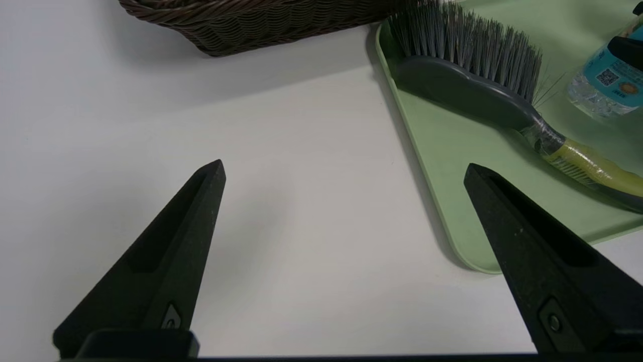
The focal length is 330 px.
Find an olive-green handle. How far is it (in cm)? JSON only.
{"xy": [574, 159], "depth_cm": 27.5}
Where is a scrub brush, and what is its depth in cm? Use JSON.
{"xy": [467, 68], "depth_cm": 27.7}
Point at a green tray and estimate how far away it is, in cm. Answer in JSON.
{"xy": [570, 26], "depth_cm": 34.6}
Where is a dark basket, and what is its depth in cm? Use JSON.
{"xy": [231, 26], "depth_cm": 27.2}
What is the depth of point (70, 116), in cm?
30.5
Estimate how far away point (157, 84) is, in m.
0.316
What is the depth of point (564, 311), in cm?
7.3
